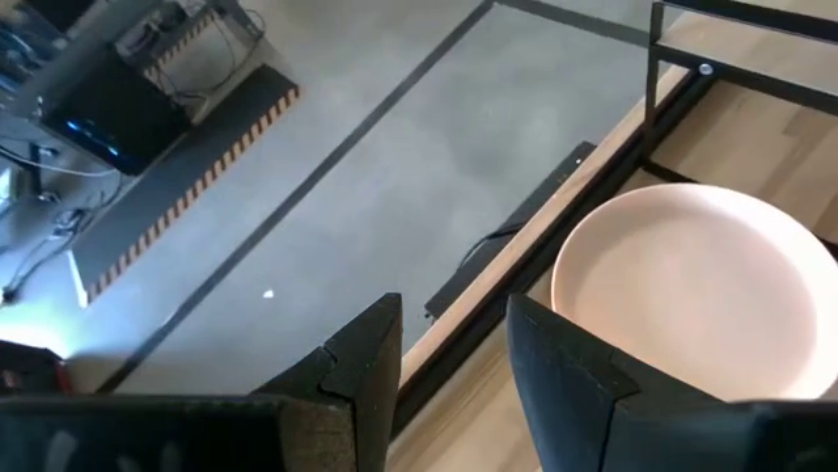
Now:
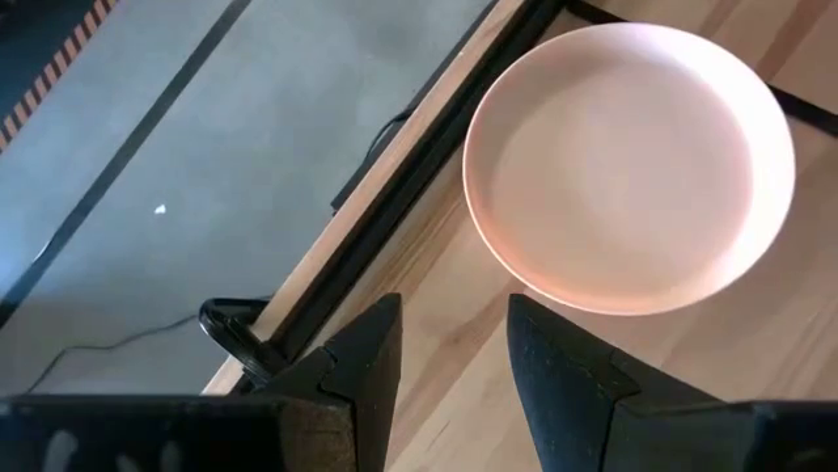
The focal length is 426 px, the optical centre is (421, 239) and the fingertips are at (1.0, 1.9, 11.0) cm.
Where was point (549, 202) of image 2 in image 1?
[626, 322]
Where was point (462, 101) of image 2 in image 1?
[554, 233]
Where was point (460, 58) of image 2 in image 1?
[553, 199]
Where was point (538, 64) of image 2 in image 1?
[621, 210]
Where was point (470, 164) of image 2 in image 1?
[558, 283]
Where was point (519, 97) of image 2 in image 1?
[603, 234]
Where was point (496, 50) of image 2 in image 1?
[584, 196]
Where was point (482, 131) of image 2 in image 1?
[569, 258]
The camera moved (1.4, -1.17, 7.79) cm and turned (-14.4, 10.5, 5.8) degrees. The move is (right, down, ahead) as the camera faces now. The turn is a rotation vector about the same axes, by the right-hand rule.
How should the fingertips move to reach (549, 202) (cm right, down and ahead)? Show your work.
Same point in image 1: (626, 322)
Lens distortion: small, but there's too little parallax to triangulate reliably
Depth ~ 28.2 cm
Right of the camera = (x - centre x) * depth / focal length = (549 - 421) * 28.2 / 426 = 8.5 cm
Down from the camera = (y - centre y) * depth / focal length = (202 - 239) * 28.2 / 426 = -2.4 cm
Offset = (right, down, depth) - fingertips = (8.5, -2.4, 28.2) - (1.0, 1.9, 11.0) = (7.5, -4.3, 17.2) cm
Between the fingers? no
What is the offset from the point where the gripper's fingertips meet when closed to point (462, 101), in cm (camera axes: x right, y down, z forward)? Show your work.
Same point in image 1: (554, 233)
Lens distortion: small
With the camera's turn undone = (554, 233) rotated by (14.4, -10.5, -5.8) degrees = (469, 116)
Parallax in y = 116 - 101 = 15 px
Pixels from centre = 116 - 239 = -123 px
Depth = (focal length * move down - pixels from centre * move ahead) / parallax = (426 * (-1.17) - (-123) * 7.79) / 15 = (-498.42 - (-958.17)) / 15 = 459.75 / 15 = 30.6 cm
Right of the camera = (x - centre x) * depth / focal length = (462 - 421) * 30.6 / 426 = 2.9 cm
Down from the camera = (y - centre y) * depth / focal length = (101 - 239) * 30.6 / 426 = -9.9 cm
Offset = (right, down, depth) - fingertips = (2.9, -9.9, 30.6) - (1.0, 1.9, 11.0) = (1.9, -11.8, 19.6) cm
Between the fingers? no
